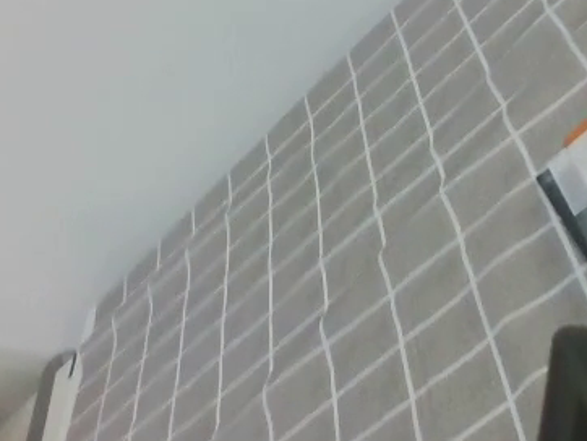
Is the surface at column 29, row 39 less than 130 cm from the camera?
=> yes
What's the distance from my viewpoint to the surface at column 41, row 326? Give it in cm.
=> 94.5 cm
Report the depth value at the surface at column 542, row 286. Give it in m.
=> 0.450 m
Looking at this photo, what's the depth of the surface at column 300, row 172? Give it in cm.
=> 76.8 cm
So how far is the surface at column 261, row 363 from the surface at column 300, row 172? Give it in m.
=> 0.195 m
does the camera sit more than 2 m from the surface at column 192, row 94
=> no
